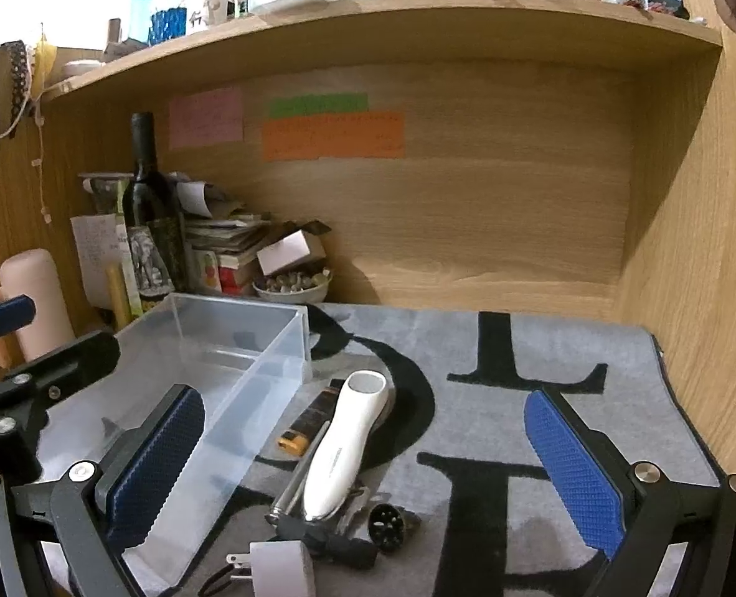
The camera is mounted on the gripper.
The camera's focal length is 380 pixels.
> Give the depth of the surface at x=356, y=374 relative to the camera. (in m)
~0.329 m
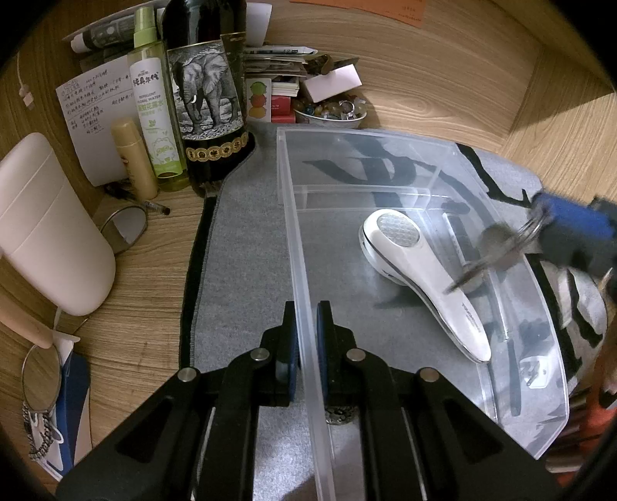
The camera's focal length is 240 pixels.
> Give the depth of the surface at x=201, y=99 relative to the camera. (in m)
~0.141 m
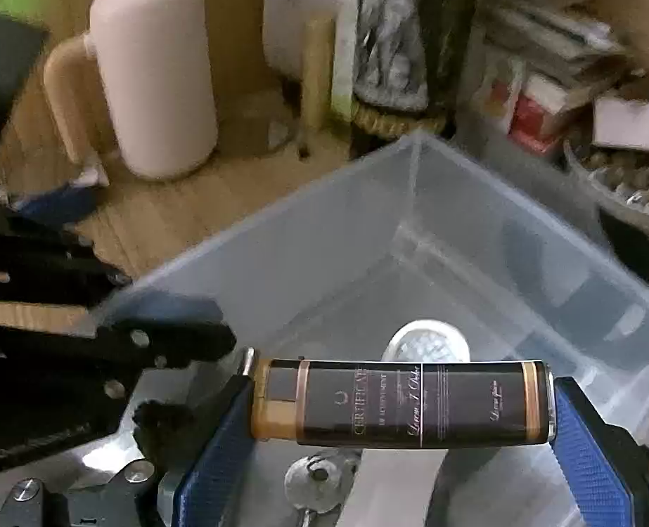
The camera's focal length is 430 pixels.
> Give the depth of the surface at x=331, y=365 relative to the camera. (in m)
~0.112 m
